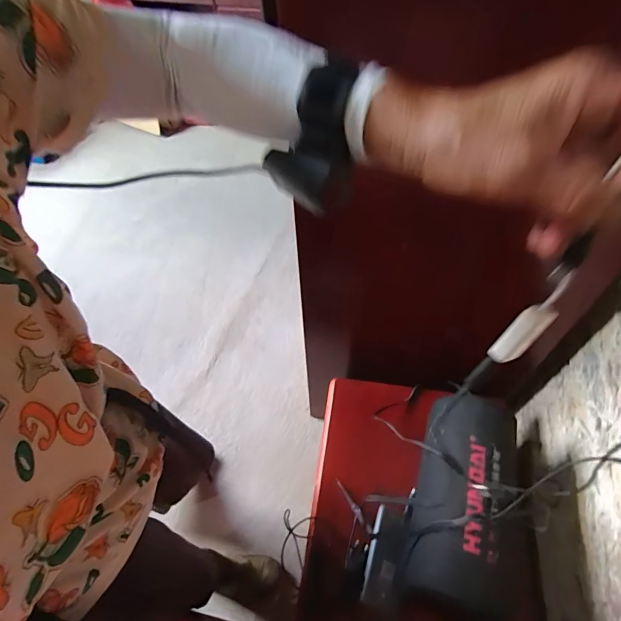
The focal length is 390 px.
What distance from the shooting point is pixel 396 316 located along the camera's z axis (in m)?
0.872

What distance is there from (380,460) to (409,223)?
0.458 m

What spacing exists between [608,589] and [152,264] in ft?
6.272

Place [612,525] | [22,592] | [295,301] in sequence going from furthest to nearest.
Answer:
[295,301] > [612,525] > [22,592]

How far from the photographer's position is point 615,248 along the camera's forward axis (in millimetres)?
617

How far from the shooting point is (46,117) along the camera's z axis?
24.5 centimetres

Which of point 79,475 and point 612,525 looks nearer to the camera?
point 79,475

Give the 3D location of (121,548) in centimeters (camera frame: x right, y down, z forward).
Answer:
(-17.3, 21.8, 36.6)

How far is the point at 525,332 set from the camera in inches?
10.26

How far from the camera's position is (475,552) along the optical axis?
54.9 centimetres

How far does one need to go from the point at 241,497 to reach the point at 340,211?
0.901 meters

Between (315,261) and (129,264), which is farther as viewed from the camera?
(129,264)

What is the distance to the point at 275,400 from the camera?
1.341 meters

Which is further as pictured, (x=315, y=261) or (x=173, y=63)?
(x=315, y=261)

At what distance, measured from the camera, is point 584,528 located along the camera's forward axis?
2.086ft

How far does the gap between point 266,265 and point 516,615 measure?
144.6cm

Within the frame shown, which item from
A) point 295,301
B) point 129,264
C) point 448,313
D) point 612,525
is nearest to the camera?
point 612,525

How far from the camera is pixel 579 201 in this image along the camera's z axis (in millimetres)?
179

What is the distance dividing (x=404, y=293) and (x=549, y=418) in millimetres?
398

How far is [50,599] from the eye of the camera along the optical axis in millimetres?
314

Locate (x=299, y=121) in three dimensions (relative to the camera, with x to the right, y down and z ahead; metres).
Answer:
(-0.007, -0.130, 0.261)

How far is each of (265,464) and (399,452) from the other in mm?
611

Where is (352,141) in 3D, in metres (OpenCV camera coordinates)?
(0.027, -0.110, 0.247)
